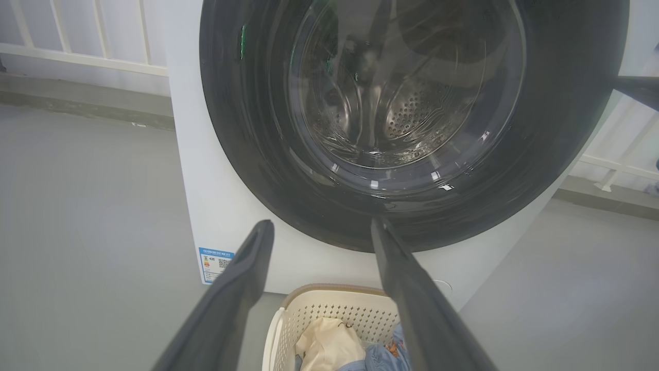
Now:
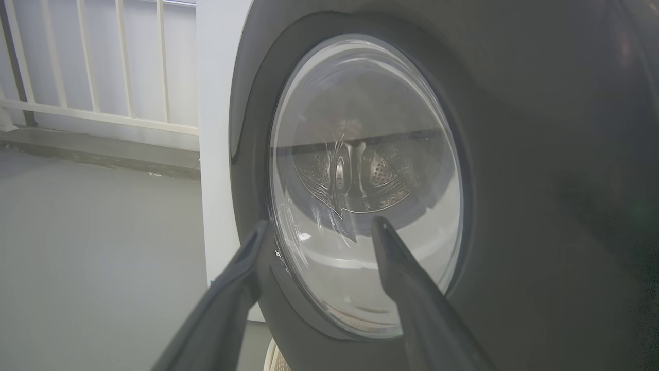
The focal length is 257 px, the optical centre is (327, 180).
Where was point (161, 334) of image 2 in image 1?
[146, 304]
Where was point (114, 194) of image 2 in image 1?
[92, 146]
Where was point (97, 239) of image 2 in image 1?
[73, 197]
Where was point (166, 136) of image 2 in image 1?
[148, 82]
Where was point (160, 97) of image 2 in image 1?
[137, 33]
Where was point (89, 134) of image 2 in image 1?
[62, 79]
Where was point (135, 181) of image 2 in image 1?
[116, 132]
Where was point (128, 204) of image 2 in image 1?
[108, 158]
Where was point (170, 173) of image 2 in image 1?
[156, 124]
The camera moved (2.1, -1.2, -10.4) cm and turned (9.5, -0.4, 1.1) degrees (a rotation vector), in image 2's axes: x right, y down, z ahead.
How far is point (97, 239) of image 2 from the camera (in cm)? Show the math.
In image 1: (73, 197)
Lens distortion: too large to triangulate
Depth ~ 76.7 cm
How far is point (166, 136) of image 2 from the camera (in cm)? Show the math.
In image 1: (148, 82)
Lens distortion: small
Without the rotation = (148, 82) rotated by (-9.5, 0.4, -1.1) degrees = (157, 132)
Disparity in x = 157 - 166 = -9 px, too small to triangulate
Depth ~ 130.4 cm
